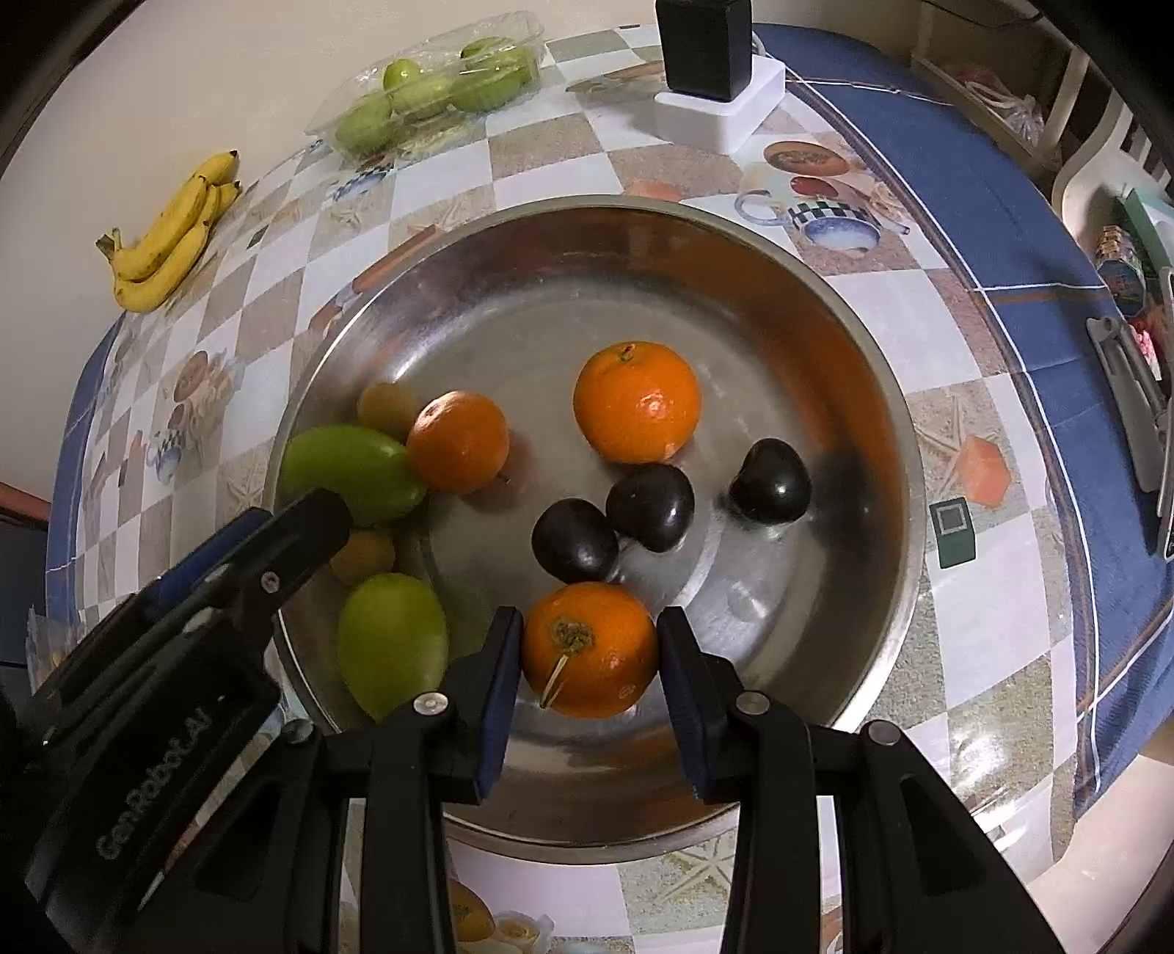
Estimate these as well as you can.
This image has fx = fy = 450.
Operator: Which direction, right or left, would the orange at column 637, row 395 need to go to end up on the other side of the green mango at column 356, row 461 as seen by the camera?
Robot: left
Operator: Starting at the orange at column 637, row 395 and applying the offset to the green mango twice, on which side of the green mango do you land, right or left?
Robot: left
